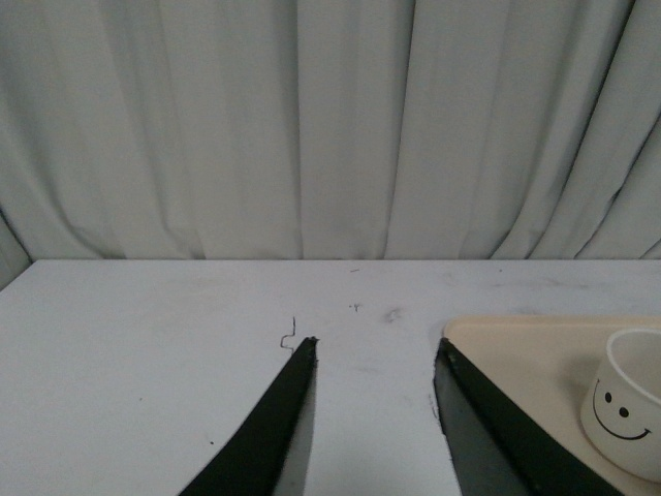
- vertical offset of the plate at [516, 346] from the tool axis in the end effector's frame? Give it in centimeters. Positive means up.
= -25.0
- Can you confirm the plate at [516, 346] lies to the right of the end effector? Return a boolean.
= true
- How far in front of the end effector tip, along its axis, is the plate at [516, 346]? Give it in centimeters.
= 26.8
